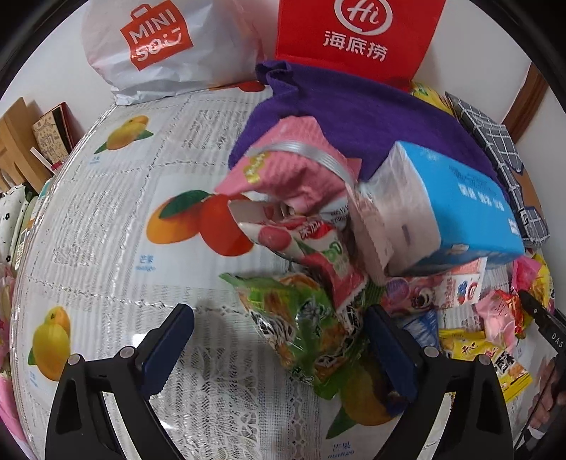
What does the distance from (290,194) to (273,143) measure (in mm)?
30

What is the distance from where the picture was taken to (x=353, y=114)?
9.10 inches

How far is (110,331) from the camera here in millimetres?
103

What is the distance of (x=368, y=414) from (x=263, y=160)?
160 mm

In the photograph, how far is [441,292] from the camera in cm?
10.9

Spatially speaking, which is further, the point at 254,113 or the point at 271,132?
the point at 254,113

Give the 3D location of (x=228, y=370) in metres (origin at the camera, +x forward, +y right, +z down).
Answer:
(0.105, -0.028, 0.069)

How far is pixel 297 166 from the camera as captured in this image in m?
0.10

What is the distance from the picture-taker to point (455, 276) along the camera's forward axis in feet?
0.36

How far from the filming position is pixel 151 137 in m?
0.18

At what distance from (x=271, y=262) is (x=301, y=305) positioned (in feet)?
0.20

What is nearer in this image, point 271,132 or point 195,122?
point 271,132

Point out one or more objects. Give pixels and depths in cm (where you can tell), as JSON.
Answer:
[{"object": "white plastic shopping bag", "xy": [159, 50]}, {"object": "red-and-white strawberry sachet", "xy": [318, 255], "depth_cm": 8.9}, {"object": "pink ribbed pouch", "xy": [294, 170], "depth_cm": 10.5}, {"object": "crinkled green foil snack packet", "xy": [301, 318], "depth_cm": 7.9}]

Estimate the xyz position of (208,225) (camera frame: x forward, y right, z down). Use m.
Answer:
(0.144, -0.049, -0.014)

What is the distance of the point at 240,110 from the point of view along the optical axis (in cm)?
21.3

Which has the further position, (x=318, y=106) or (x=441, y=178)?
(x=318, y=106)

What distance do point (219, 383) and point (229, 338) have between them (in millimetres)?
28

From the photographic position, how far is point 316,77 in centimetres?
24.2
